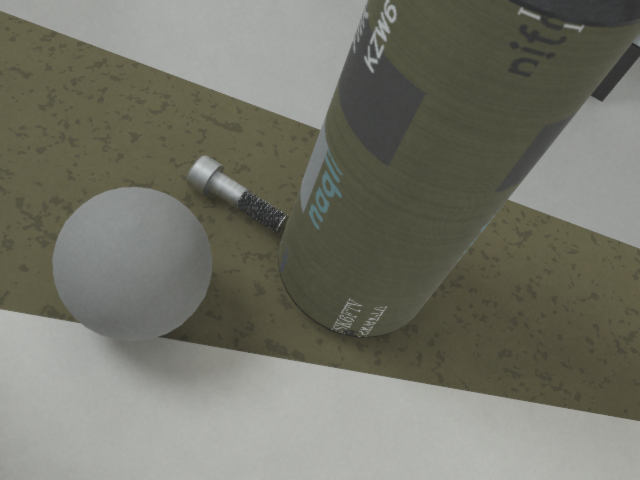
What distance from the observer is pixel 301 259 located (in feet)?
0.650

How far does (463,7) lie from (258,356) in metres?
0.124

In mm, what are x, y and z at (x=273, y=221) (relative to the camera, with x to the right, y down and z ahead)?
(-16, -6, 224)

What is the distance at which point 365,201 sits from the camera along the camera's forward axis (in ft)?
0.531

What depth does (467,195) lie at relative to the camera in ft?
0.497

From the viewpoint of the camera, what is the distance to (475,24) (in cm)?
11.6

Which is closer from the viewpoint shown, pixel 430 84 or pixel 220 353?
pixel 430 84

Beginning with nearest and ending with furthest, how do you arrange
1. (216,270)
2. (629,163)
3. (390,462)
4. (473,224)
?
(473,224) → (390,462) → (216,270) → (629,163)

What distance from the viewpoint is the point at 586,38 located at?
0.115 meters

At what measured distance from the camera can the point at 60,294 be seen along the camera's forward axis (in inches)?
6.86

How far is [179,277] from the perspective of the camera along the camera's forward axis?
0.171m

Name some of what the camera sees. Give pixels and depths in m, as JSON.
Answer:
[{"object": "bolt", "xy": [233, 193], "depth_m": 0.225}]

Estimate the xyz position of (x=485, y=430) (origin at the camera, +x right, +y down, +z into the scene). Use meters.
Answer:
(0.052, 0.060, 0.208)

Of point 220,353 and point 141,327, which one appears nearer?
point 141,327

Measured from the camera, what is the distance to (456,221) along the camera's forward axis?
160 mm

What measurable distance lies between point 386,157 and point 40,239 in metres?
0.120
